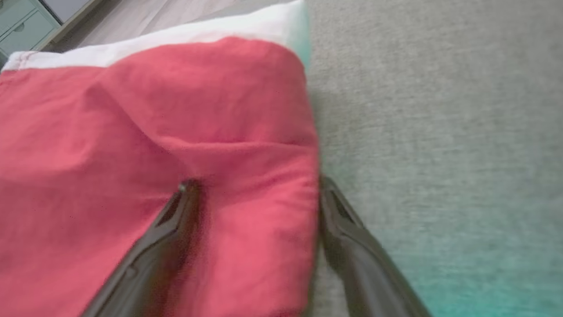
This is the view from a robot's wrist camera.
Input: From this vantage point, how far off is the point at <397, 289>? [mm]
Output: about 66 mm
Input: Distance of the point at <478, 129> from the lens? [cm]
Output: about 9.6 cm
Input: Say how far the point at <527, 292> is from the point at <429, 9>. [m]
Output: about 0.128 m
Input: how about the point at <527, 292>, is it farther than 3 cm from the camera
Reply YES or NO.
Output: YES
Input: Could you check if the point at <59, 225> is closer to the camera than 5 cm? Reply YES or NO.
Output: NO
